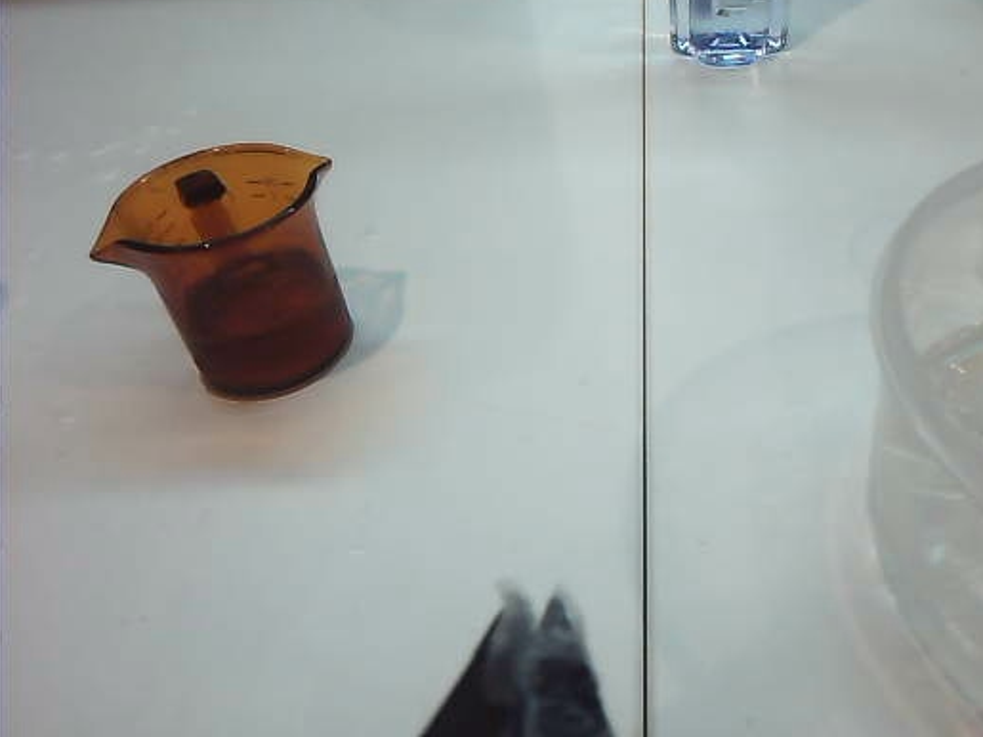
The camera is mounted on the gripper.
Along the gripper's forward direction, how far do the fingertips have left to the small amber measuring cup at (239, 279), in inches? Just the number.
5.9
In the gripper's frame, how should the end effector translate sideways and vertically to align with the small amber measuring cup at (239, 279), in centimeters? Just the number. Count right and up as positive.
-10.5, -5.1
